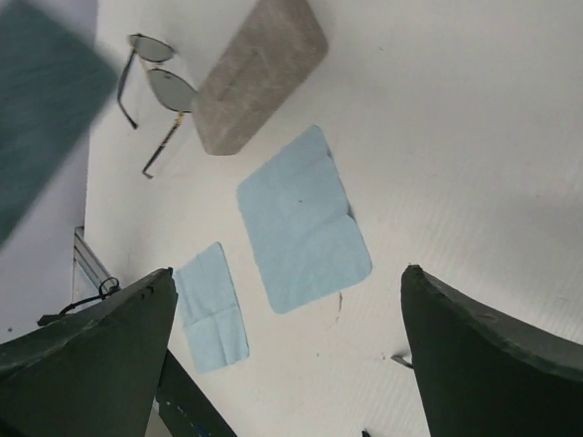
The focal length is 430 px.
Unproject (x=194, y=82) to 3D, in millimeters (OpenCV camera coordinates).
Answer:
(-113, -157, 499)

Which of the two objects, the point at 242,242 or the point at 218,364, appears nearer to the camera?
the point at 242,242

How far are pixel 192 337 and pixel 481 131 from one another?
42.7 cm

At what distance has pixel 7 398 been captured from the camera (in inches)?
2.40

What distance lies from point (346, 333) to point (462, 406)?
0.27m

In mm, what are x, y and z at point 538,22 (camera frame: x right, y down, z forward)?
(138, -109, 239)

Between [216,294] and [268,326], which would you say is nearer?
[268,326]

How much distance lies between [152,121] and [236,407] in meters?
0.38

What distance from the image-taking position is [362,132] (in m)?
0.33

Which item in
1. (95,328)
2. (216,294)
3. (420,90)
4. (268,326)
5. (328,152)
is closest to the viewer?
(95,328)

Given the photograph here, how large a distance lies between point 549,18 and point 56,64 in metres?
0.25

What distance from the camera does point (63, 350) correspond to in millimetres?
77

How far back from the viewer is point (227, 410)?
50.0 cm

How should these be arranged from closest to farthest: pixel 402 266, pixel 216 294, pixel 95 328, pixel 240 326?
pixel 95 328
pixel 402 266
pixel 240 326
pixel 216 294

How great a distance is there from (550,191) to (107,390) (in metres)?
0.24

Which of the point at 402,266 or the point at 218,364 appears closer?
the point at 402,266

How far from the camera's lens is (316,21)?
35.2 centimetres

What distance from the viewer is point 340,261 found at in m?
0.36

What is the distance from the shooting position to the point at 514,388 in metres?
0.07

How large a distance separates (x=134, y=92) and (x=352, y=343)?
47.4 centimetres

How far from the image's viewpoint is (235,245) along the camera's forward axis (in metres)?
0.46

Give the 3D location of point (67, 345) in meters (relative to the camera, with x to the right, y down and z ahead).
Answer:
(-0.042, 0.024, 0.080)

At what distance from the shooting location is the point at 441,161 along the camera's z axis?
0.29 m
